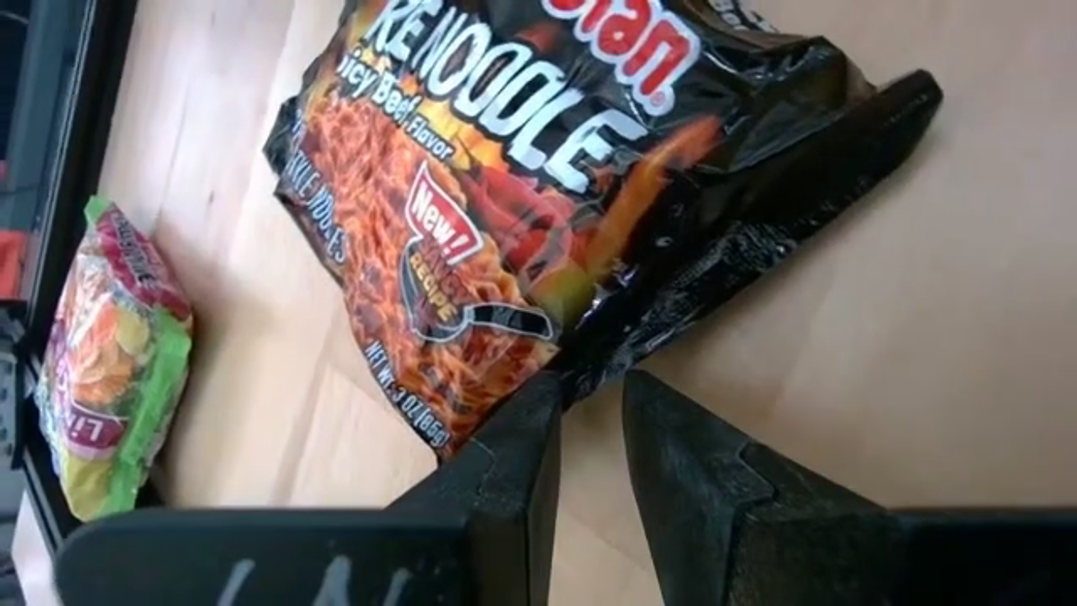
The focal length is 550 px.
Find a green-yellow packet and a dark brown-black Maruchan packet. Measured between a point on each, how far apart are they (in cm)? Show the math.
Green-yellow packet: at (108, 364), depth ≈ 22.9 cm
Dark brown-black Maruchan packet: at (488, 219), depth ≈ 10.7 cm
Gap across the image ≈ 17.9 cm
Depth gap = 22.9 − 10.7 = 12.2 cm
Straight-line distance = √(gap across the image² + depth gap²) = √(17.9² + 12.2²) = 21.7 cm
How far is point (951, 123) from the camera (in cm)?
9.2
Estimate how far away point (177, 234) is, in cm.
28.2
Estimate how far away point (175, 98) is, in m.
0.298
